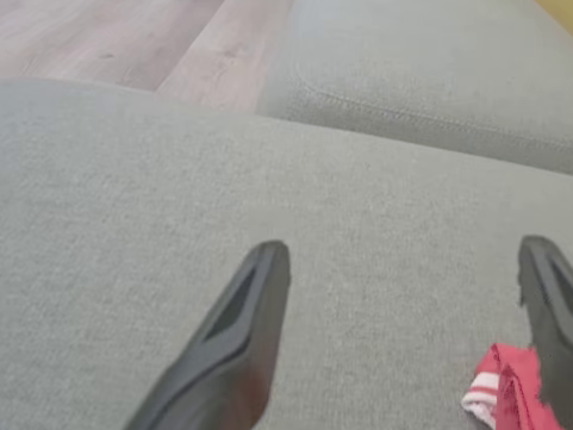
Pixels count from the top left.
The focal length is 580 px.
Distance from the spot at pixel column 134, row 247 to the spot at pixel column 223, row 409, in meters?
~0.25 m

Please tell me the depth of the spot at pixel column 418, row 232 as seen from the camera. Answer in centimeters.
~35 cm

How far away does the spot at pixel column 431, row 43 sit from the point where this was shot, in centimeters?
~76 cm

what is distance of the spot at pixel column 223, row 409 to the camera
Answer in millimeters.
~78 mm

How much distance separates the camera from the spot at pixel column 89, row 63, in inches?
~56 in

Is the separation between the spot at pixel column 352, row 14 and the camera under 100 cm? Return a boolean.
True

